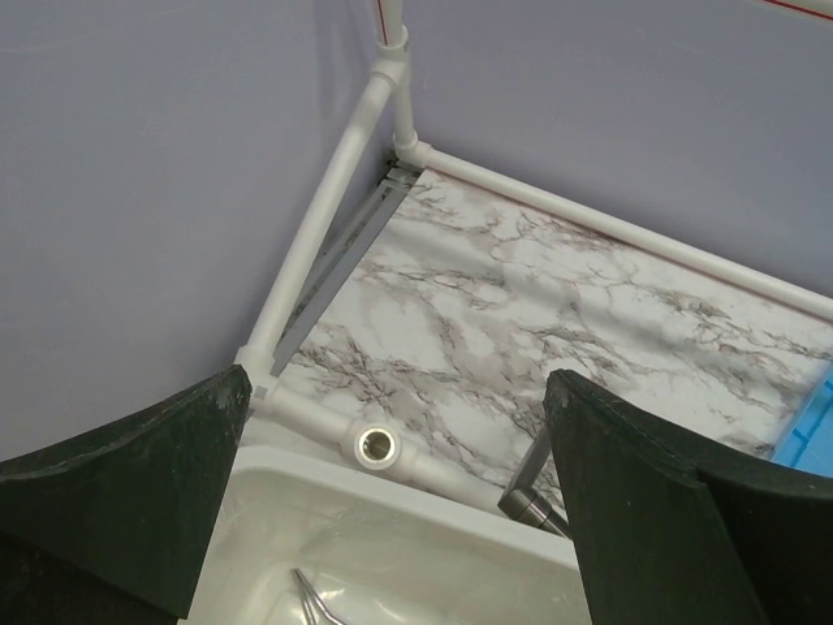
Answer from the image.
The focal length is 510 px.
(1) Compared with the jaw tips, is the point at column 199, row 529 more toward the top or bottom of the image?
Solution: bottom
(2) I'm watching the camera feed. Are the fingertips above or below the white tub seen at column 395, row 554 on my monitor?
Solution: above
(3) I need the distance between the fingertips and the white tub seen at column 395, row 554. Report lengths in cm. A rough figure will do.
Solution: 23 cm
